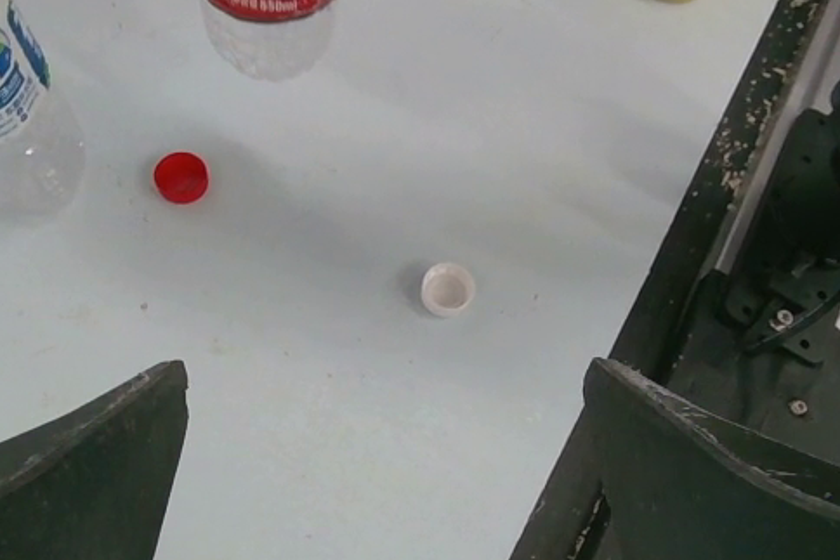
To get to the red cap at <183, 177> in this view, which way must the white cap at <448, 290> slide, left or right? left
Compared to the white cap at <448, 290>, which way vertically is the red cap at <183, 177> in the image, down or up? up
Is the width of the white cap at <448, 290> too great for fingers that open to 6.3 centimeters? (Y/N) N
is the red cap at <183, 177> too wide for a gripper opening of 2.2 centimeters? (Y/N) Y
